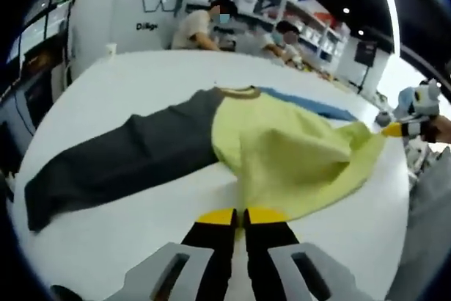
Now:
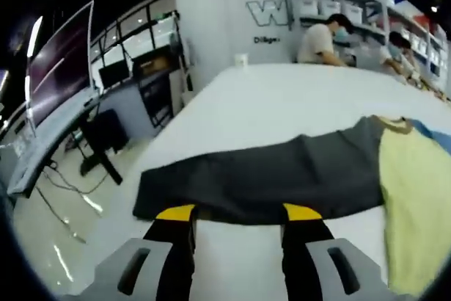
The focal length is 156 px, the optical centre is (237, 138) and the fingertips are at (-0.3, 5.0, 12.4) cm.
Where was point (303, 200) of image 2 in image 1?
[137, 174]
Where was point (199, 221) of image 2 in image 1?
[64, 213]
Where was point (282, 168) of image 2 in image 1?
[115, 149]
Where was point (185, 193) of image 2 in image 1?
[49, 192]
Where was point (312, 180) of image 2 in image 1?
[143, 155]
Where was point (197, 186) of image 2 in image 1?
[56, 183]
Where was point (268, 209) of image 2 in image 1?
[104, 189]
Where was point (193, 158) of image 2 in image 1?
[55, 159]
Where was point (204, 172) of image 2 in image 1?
[61, 169]
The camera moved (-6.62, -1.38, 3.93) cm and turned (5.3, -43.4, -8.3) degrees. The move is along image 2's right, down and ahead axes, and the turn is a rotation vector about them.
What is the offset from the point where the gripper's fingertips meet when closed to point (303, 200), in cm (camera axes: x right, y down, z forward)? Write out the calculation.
Match in image 1: (137, 174)
Lens distortion: too large to triangulate
Estimated depth ≈ 14.3 cm
Right of the camera ≈ 6.9 cm
Down from the camera ≈ 6.5 cm
Offset = (right, down, depth) - fingertips = (6.9, 6.5, 14.3) - (-0.3, 5.0, 12.4) = (7.2, 1.5, 1.9) cm
Between the fingers? no
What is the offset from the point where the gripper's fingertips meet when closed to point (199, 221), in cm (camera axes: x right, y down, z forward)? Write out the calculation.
Match in image 1: (64, 213)
Lens distortion: significant, but it mostly cancels in the depth
With the camera's turn undone = (64, 213) rotated by (-5.3, 43.4, 8.3) degrees = (216, 191)
Parallax in y = 191 - 221 = -30 px
Pixels from centre = 191 - 138 = 53 px
Depth = (focal length * move down - pixels from centre * move ahead) / parallax = (156 * (-1.38) - 53 * 3.93) / (-30) = (-215.28 - 208.29) / (-30) = -423.57 / (-30) = 14.1 cm
Right of the camera ≈ -4.0 cm
Down from the camera ≈ 8.6 cm
Offset = (right, down, depth) - fingertips = (-4.0, 8.6, 14.1) - (-0.3, 5.0, 12.4) = (-3.7, 3.6, 1.7) cm
Between the fingers? no
